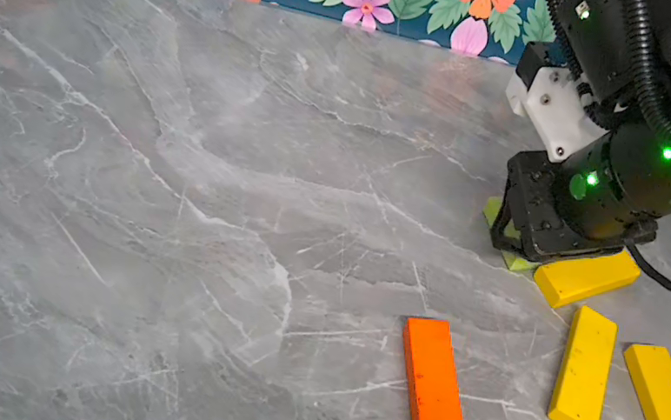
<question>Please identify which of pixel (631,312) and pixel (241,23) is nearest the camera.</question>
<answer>pixel (631,312)</answer>
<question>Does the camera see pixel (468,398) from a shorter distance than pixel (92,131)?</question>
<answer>yes</answer>
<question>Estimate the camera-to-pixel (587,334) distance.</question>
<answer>40.5 centimeters</answer>
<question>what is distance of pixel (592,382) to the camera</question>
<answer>38.1 centimeters</answer>
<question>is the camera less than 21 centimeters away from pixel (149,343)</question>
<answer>no</answer>
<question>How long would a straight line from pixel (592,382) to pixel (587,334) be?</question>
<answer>3.6 centimeters</answer>
